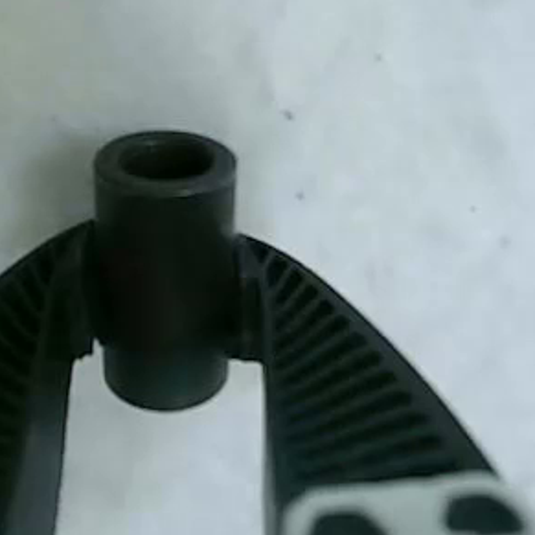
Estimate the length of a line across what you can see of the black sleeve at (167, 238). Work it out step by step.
Physical size: about 4.0 cm
Edges: (167, 131), (167, 410)
Size in pixels = 410 - 131 = 279 px
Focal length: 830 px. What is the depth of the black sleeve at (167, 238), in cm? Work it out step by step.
Distance = focal length * physical size / size in pixels = 830 * 4.0 / 279 = 11.9 cm
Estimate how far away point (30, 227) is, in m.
0.126
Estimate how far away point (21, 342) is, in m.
0.102
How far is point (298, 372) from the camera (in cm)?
9.9
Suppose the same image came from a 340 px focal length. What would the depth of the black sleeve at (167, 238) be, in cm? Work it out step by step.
Distance = focal length * physical size / size in pixels = 340 * 4.0 / 279 = 4.9 cm
